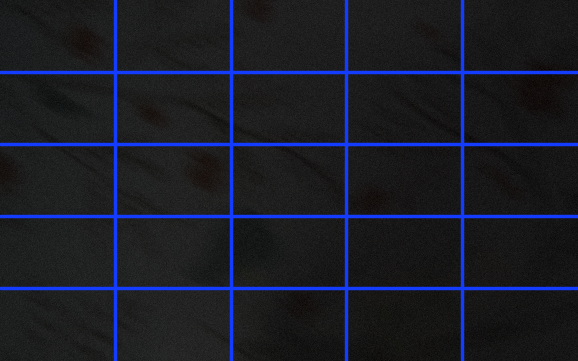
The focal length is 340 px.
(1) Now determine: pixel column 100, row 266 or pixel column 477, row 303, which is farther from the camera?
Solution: Pixel column 100, row 266.
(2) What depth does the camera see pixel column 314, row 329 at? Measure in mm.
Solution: 103mm.
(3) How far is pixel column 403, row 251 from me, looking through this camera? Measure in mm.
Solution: 97mm.
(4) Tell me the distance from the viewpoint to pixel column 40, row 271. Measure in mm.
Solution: 126mm.
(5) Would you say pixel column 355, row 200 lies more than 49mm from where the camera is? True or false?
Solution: True.
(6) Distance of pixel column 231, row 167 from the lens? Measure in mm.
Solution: 108mm.
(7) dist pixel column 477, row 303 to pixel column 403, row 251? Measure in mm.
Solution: 25mm.
